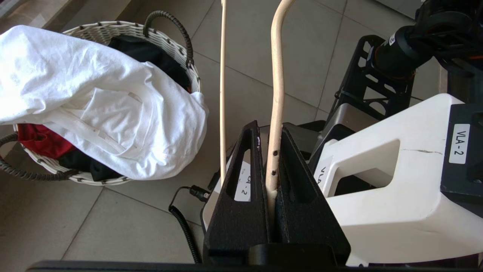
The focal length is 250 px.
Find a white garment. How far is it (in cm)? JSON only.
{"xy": [103, 97], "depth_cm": 43.3}
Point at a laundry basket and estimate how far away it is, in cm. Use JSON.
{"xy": [98, 32], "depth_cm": 55.5}
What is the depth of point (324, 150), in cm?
46.4
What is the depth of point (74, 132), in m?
0.44
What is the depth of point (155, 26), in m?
0.97
